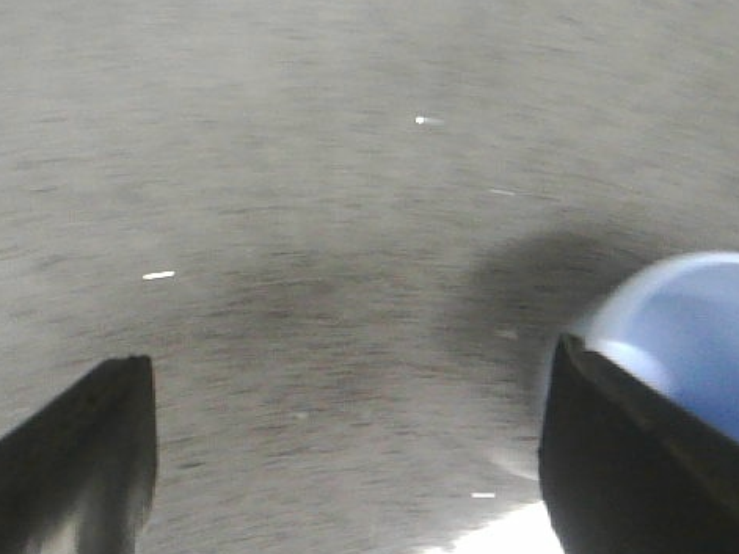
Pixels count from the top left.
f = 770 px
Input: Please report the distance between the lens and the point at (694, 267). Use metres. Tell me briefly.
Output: In camera coordinates, the point at (694, 267) has a depth of 0.228 meters.
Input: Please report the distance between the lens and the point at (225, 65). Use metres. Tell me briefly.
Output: In camera coordinates, the point at (225, 65) has a depth of 0.323 meters.
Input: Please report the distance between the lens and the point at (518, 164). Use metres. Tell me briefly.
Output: In camera coordinates, the point at (518, 164) has a depth of 0.322 meters.
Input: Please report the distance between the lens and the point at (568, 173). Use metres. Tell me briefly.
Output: In camera coordinates, the point at (568, 173) has a depth of 0.322 meters.
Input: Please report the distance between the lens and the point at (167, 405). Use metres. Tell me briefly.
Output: In camera coordinates, the point at (167, 405) has a depth of 0.300 meters.
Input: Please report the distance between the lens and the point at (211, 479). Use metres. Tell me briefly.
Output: In camera coordinates, the point at (211, 479) has a depth of 0.296 meters.
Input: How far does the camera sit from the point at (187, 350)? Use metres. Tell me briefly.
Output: From the viewpoint of this photo, the point at (187, 350) is 0.304 meters away.
